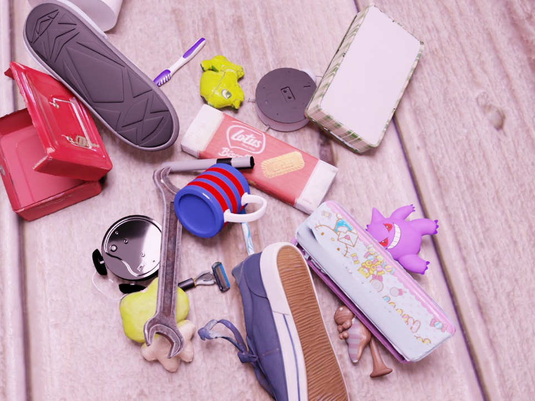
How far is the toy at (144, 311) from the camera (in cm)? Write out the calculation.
Endpoints: (157, 278), (157, 361)
Physical span ≈ 10.6 cm
Span in pixels = 361 − 278 = 83 px
Focal length ≈ 510 px
Depth = focal length × physical span / span in pixels = 510 × 10.6 / 83 = 65.1 cm
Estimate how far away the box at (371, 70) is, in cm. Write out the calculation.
Endpoints: (398, 23), (338, 139)
Physical span ≈ 19.5 cm
Span in pixels = √((398 − 338)² + (139 − 23)²) = 131 px
Depth = focal length × physical span / span in pixels = 510 × 19.5 / 131 = 75.9 cm
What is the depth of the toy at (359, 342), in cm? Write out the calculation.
Endpoints: (339, 305), (379, 377)
Physical span ≈ 10.5 cm
Span in pixels = √((379 − 339)² + (377 − 305)²) = 82 px
Depth = focal length × physical span / span in pixels = 510 × 10.5 / 82 = 65.3 cm
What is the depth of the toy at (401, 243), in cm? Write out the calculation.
Endpoints: (366, 228), (438, 228)
Physical span ≈ 9.7 cm
Span in pixels = 438 − 366 = 72 px
Depth = focal length × physical span / span in pixels = 510 × 9.7 / 72 = 68.7 cm
